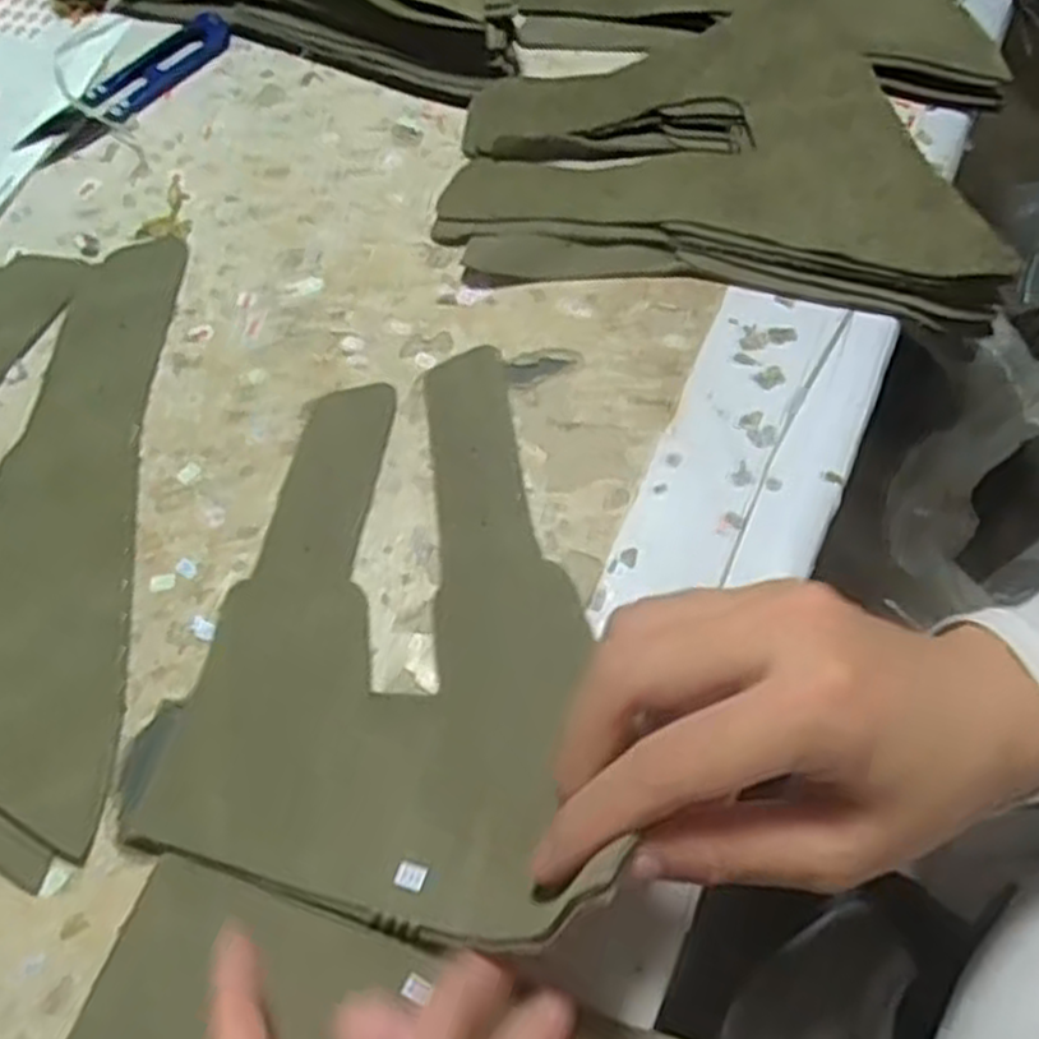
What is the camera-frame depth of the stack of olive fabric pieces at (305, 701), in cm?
30.6
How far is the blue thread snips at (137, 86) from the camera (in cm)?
43.9
